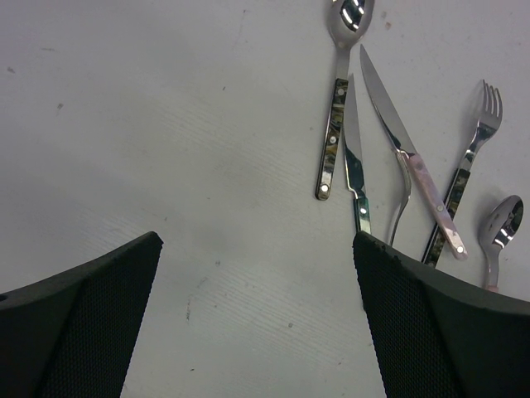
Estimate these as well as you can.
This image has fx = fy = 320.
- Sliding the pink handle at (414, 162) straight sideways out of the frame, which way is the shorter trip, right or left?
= right
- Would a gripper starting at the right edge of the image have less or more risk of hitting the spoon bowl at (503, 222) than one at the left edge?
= more
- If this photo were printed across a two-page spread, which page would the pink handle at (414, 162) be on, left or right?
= right
